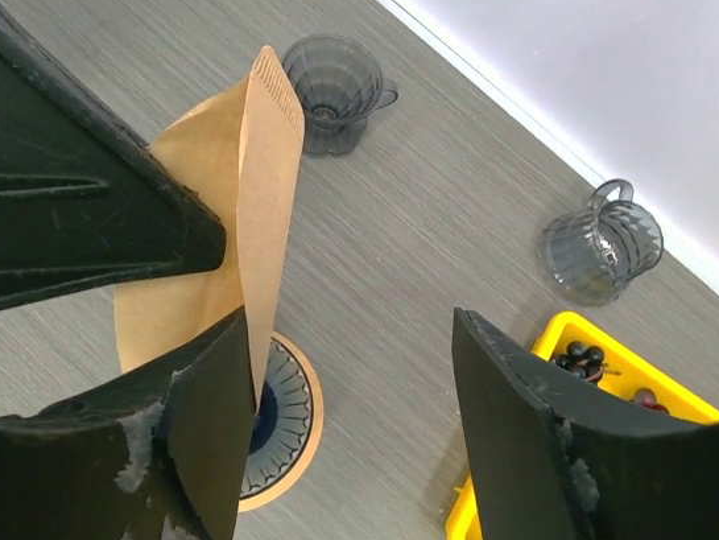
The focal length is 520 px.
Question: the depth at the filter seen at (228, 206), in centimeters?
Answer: About 13.0 centimeters

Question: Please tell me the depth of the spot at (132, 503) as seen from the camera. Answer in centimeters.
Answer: About 6.6 centimeters

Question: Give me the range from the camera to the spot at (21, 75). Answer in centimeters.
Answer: About 9.4 centimeters

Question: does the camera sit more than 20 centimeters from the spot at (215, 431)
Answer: Nope

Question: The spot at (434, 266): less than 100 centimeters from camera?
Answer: Yep

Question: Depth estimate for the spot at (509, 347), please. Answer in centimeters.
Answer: About 10.9 centimeters

